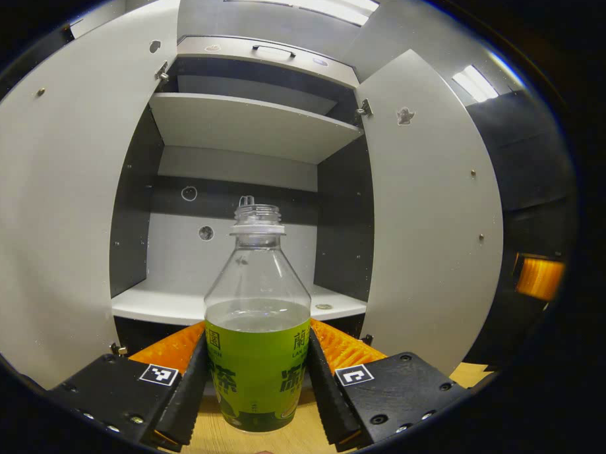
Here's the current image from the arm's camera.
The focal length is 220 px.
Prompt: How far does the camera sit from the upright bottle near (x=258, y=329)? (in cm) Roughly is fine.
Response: about 9 centimeters

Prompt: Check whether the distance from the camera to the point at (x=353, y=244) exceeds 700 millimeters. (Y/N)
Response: N

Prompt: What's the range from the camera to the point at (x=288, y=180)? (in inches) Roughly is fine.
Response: about 24 inches

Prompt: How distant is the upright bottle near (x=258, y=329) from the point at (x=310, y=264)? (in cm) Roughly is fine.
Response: about 55 centimeters

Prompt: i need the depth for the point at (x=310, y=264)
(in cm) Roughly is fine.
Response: about 63 centimeters

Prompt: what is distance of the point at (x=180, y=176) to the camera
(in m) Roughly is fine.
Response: about 0.47 meters

